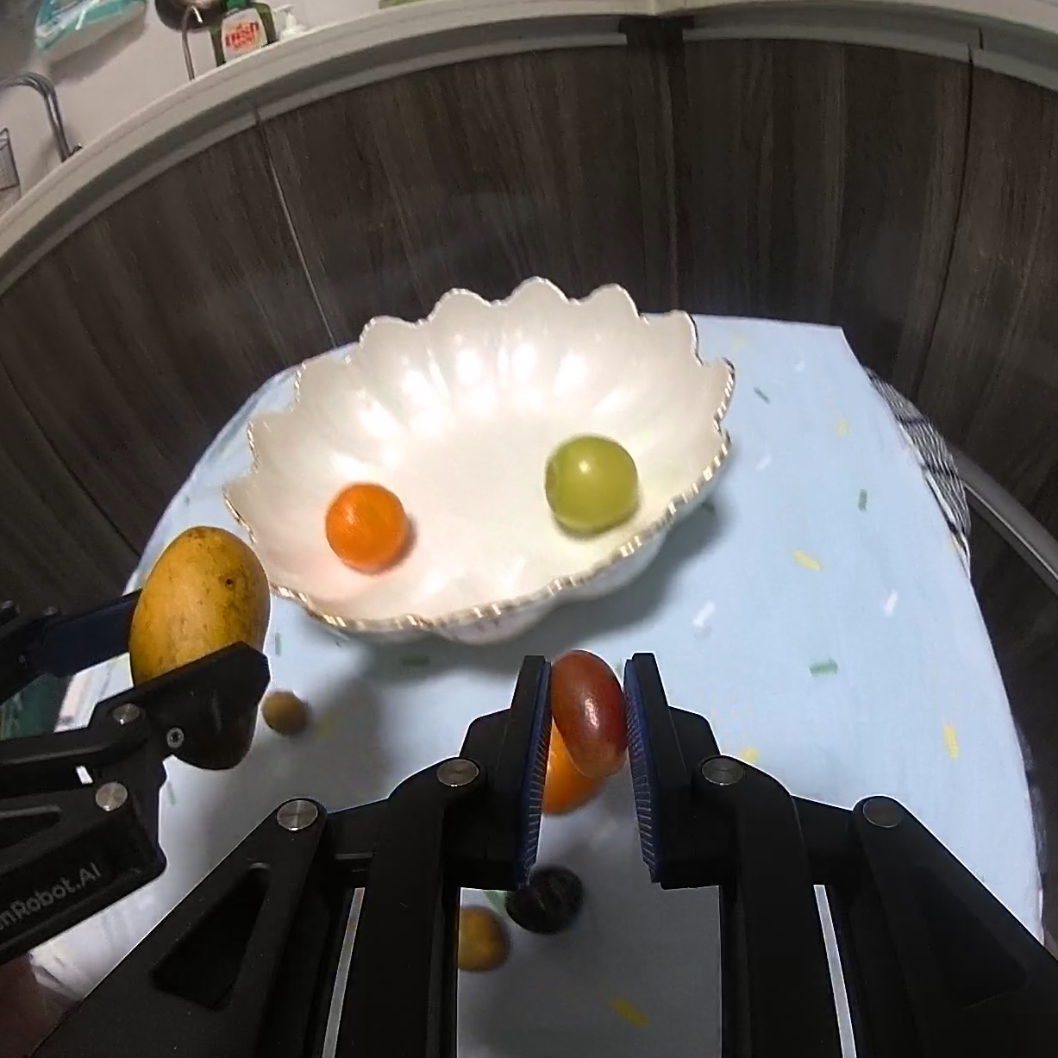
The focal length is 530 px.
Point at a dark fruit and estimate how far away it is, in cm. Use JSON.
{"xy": [549, 895], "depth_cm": 15.0}
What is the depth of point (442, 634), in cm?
19.4
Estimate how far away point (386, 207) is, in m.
0.445
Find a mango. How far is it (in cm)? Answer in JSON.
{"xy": [200, 602], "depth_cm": 11.8}
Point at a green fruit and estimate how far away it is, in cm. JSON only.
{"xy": [590, 483], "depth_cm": 25.0}
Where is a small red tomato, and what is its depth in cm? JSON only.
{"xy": [590, 711], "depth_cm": 10.8}
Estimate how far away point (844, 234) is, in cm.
36.9
